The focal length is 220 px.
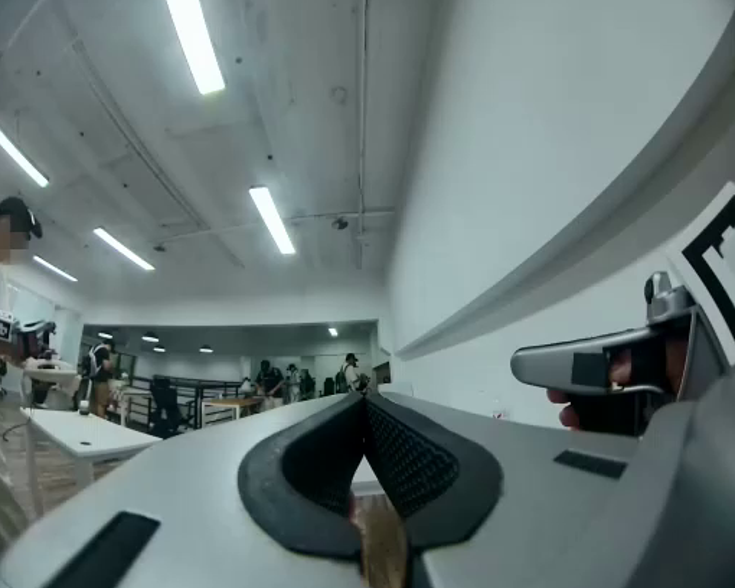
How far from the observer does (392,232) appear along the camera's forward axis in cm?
298.5

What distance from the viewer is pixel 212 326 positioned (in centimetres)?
361.5

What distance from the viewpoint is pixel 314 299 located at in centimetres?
387.4

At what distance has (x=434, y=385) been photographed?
6.953 ft

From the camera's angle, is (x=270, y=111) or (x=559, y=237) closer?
(x=559, y=237)

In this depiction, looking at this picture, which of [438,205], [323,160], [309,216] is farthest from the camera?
[309,216]

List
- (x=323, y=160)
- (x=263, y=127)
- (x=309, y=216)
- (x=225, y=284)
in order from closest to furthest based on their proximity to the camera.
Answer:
(x=263, y=127) < (x=323, y=160) < (x=309, y=216) < (x=225, y=284)

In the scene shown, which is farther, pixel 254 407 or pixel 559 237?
pixel 254 407

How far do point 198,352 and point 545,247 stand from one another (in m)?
6.757

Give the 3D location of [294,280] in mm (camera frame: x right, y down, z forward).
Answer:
(-1372, -254, 3981)

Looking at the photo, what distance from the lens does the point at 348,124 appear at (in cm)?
172.9

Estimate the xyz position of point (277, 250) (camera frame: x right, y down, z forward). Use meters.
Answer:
(-1.587, -0.771, 3.625)

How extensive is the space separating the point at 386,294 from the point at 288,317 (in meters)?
1.791

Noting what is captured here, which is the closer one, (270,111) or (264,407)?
(270,111)

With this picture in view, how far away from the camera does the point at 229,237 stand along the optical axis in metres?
3.145

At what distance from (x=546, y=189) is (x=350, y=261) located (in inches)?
141.56

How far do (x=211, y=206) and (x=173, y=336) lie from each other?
15.176 feet

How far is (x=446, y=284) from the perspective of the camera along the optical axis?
1.389 metres

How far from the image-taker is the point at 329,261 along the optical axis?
3.960 metres

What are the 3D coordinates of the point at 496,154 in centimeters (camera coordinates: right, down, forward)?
(53.8, -57.2, 73.4)

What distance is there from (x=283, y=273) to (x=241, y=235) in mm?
1101

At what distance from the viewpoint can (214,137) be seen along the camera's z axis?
1.666 metres

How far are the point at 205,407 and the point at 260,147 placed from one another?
412.4 centimetres
